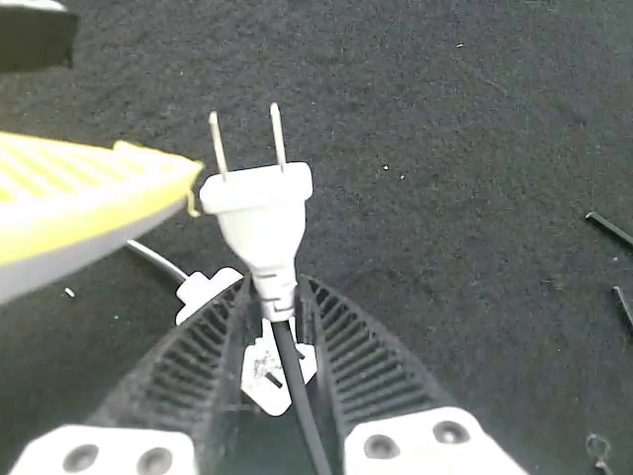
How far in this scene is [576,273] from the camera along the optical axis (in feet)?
0.682

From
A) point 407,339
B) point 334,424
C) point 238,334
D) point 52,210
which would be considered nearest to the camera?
point 52,210

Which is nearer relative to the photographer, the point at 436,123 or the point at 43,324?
the point at 43,324

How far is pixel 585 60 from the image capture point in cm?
25.1

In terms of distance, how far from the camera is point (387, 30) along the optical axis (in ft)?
0.747

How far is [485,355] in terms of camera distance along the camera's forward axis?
18.7 centimetres

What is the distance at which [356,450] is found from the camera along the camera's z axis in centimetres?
7.1

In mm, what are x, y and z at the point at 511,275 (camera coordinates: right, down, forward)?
(89, 20, 201)

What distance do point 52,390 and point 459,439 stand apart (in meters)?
0.137

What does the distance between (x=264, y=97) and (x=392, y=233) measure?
0.272 ft

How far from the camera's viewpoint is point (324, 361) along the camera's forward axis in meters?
0.094

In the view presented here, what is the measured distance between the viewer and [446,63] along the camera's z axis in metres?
0.230

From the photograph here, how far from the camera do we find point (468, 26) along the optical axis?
241mm

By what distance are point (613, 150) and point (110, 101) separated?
9.70 inches

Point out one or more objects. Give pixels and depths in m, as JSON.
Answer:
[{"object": "counter", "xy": [474, 118], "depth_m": 0.223}, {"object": "plug", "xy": [259, 213], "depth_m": 0.102}]

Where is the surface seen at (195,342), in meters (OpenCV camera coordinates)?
(-0.025, 0.024, 0.098)

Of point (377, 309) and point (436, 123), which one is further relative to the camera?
point (436, 123)

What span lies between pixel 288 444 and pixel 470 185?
0.451 ft
